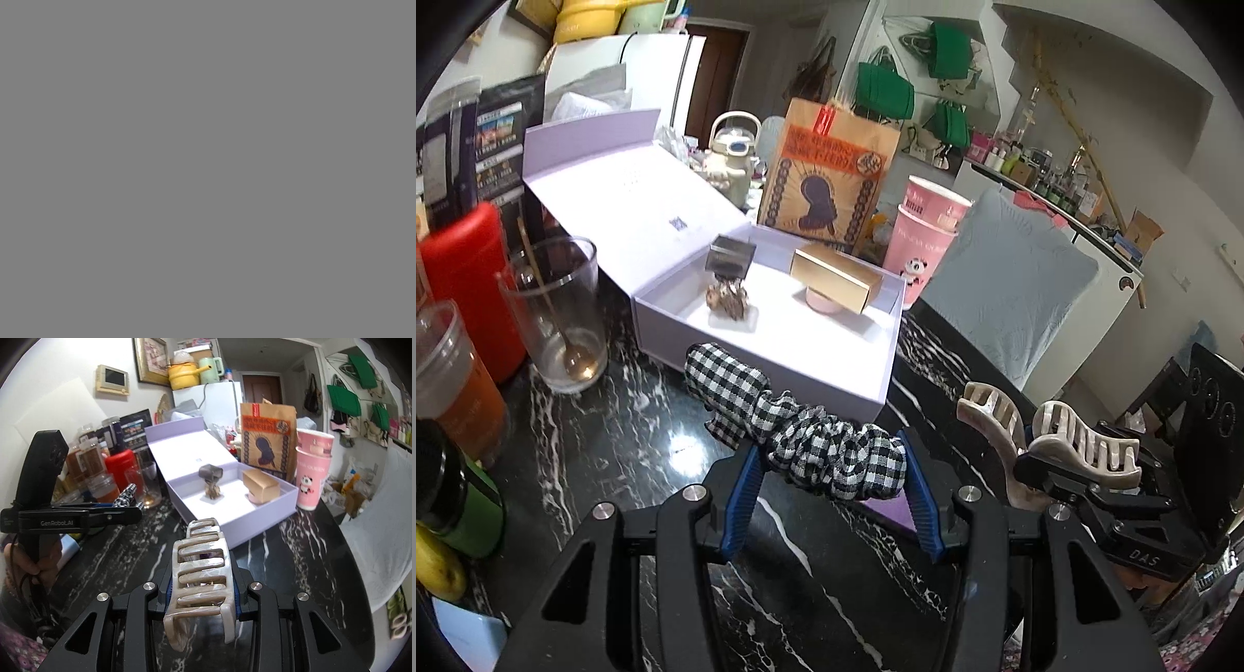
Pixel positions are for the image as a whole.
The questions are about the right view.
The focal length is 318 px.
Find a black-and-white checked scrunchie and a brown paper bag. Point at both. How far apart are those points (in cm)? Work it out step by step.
Black-and-white checked scrunchie: pixel (799, 440), depth ≈ 9.7 cm
Brown paper bag: pixel (827, 171), depth ≈ 37.3 cm
Offset in the image plane ≈ 26.5 cm
Depth offset = 37.3 - 9.7 = 27.6 cm
Straight-line distance = sqrt(offset in the image plane^2 + depth offset^2) = sqrt(26.5^2 + 27.6^2) = 38.3 cm
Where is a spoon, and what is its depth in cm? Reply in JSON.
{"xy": [579, 360], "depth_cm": 19.6}
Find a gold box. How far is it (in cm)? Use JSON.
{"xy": [835, 277], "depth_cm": 34.7}
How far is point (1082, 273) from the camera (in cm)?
67.9
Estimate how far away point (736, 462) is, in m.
0.091
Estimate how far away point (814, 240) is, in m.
0.433
